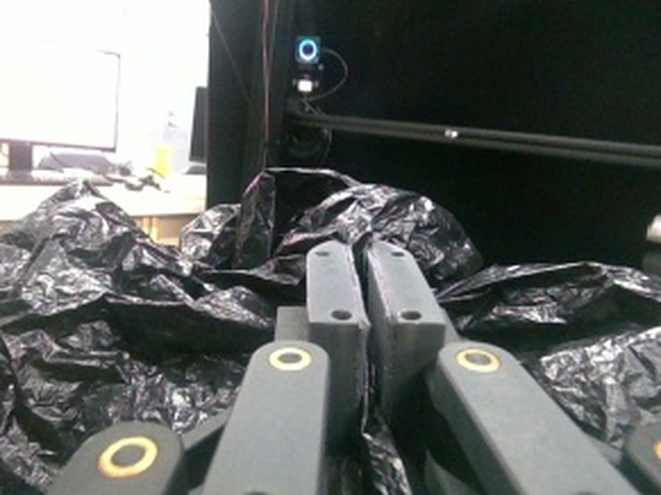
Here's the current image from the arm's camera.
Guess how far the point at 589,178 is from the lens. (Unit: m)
Close to 1.066 m.
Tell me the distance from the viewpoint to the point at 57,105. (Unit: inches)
I'd estimate 64.0 in.
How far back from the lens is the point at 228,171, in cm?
About 147.9 cm from the camera.
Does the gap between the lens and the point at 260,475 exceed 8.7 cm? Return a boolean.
False
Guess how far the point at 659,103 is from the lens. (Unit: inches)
That's 38.2 in.
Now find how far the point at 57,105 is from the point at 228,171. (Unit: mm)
roughly 680 mm
